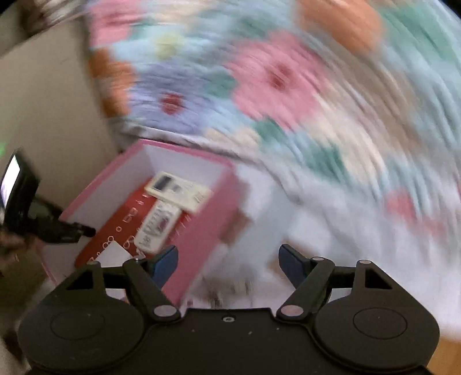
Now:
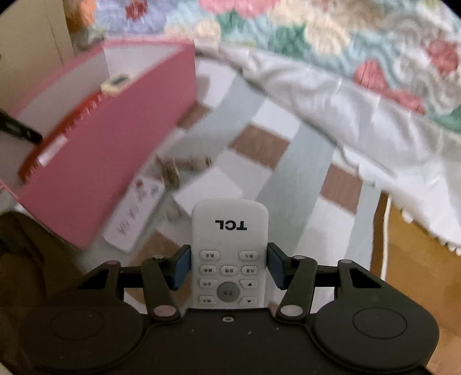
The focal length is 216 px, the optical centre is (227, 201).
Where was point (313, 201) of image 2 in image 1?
hidden
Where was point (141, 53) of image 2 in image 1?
[182, 158]
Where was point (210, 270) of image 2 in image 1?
out of view
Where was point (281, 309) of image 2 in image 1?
on the gripper
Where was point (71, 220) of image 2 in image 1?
hidden
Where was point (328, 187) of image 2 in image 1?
hidden
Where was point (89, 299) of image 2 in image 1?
on the gripper
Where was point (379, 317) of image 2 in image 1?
on the gripper
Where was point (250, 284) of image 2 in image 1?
out of view
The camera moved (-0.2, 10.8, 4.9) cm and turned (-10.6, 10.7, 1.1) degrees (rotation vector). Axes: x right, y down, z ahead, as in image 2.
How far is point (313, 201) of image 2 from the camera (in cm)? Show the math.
Match in image 1: hidden, so can't triangulate
Depth ≈ 23.9 cm
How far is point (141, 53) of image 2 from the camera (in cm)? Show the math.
Match in image 1: (182, 158)
Lens distortion: too large to triangulate
Depth ≈ 26.8 cm
